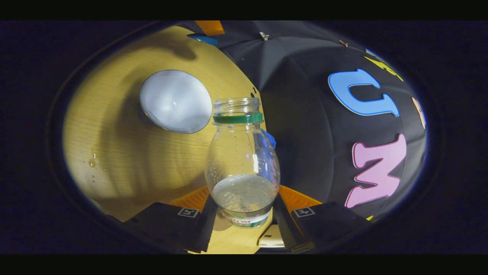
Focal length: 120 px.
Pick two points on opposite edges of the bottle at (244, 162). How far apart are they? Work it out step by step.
Real size ≈ 5.9 cm
Opposite edges: (206, 162), (278, 162)
Apparent size = 278 − 206 = 72 px
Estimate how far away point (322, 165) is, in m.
0.394
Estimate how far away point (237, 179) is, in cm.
8.8
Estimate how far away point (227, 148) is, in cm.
8.6
